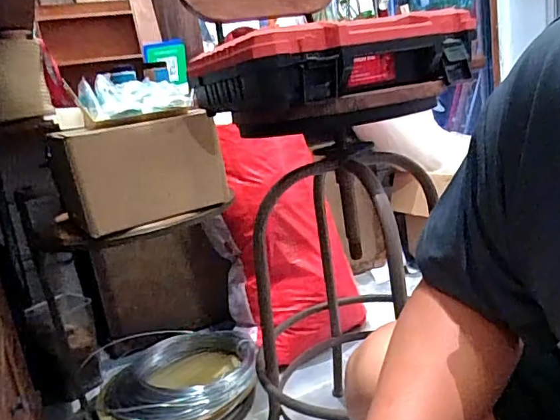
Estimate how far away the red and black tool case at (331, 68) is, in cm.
75.7
